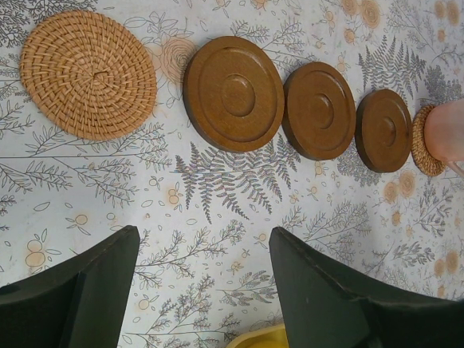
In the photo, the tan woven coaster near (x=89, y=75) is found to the left of the gripper.
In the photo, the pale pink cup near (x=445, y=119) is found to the right of the gripper.
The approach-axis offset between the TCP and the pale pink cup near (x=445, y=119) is 0.264 meters.
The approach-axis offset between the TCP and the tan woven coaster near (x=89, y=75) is 0.140 meters.
